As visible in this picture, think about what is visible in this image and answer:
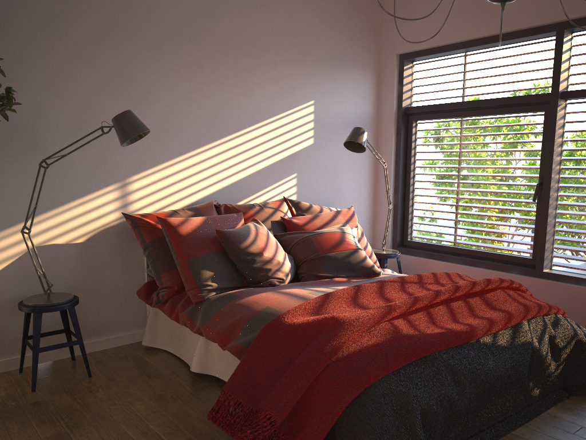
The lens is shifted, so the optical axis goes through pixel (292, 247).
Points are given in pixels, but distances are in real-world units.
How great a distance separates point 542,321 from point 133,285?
2718 mm

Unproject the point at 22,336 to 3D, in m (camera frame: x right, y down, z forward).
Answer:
(-1.67, 0.55, 3.13)

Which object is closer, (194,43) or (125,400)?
(125,400)

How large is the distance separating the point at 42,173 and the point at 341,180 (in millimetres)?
2657

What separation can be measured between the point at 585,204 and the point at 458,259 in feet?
3.73

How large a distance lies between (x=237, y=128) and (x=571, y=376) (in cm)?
290

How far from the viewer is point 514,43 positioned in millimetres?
4157

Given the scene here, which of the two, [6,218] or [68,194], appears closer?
[6,218]

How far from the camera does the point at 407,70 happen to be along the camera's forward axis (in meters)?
4.91

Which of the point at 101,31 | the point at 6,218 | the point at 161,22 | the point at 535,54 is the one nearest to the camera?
the point at 6,218

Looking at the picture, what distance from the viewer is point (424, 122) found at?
490cm

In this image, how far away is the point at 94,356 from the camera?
347 centimetres

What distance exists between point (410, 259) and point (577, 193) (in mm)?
1584

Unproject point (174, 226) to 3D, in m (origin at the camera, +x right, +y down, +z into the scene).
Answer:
(-0.76, -0.14, 3.22)

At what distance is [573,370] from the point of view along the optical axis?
116 inches

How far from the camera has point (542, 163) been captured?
4.04m

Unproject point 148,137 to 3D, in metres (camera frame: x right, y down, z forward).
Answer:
(-1.03, -0.79, 3.62)

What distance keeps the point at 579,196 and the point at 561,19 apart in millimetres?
1309

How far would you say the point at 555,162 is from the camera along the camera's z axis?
393 cm

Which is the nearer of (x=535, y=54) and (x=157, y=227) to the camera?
(x=157, y=227)

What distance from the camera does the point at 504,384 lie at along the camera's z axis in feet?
8.14

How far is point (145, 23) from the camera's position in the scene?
11.5ft

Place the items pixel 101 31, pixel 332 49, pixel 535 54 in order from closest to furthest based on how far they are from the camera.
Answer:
pixel 101 31 < pixel 535 54 < pixel 332 49
